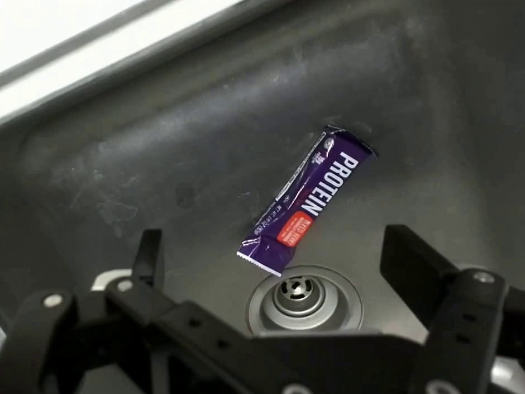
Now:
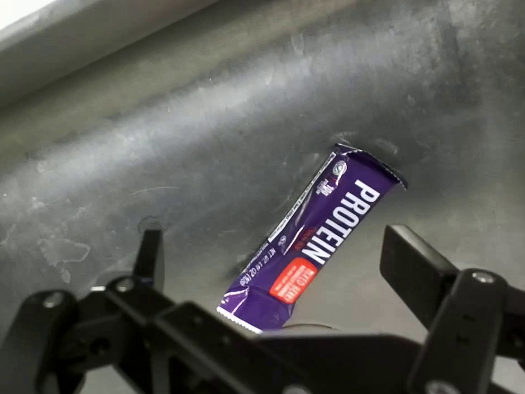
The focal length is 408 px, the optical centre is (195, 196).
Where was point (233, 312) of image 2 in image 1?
[249, 255]
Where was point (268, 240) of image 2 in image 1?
[275, 199]
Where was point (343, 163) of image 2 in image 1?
[331, 140]
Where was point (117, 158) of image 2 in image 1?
[160, 139]
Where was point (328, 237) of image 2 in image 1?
[321, 195]
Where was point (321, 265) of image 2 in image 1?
[316, 216]
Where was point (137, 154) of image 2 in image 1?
[175, 135]
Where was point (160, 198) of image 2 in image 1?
[193, 169]
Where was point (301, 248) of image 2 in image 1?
[300, 204]
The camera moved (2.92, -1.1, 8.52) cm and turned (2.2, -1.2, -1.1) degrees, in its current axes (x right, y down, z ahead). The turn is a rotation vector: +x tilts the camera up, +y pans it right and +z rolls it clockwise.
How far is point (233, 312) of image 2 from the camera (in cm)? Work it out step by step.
In image 1: (249, 255)
Lens distortion: small
Without the rotation = (249, 255) rotated by (-2.2, 1.2, 1.1) degrees = (257, 272)
Shift in y = 272 - 312 = -40 px
Pixels from centre = 272 - 196 = 76 px
Depth = (focal length * move down - pixels from centre * move ahead) / shift = (408 * (-1.1) - 76 * 8.52) / (-40) = (-448.8 - 647.52) / (-40) = -1096.32 / (-40) = 27.4 cm
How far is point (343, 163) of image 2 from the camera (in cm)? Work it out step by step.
In image 1: (331, 140)
Lens distortion: small
Without the rotation = (331, 140) rotated by (-2.2, 1.2, 1.1) degrees = (341, 158)
Shift in y = 158 - 163 = -5 px, too small to triangulate
Estimated depth: about 24.0 cm
